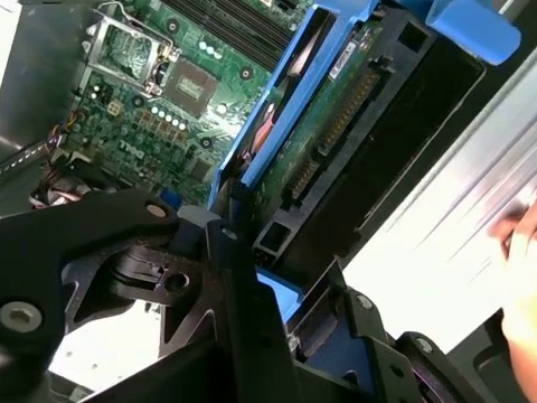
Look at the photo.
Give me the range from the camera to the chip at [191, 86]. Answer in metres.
0.409 metres
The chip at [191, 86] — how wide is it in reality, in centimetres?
4.1 centimetres
